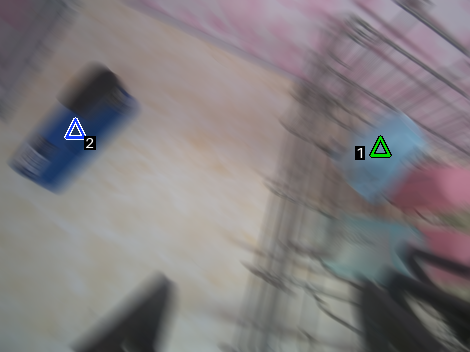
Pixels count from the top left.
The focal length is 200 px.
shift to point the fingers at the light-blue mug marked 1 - Right 16.7 cm, then up 0.2 cm.
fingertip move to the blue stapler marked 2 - Left 21.2 cm, then up 3.3 cm, then forward 16.8 cm.
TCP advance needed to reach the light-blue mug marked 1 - 19.3 cm.
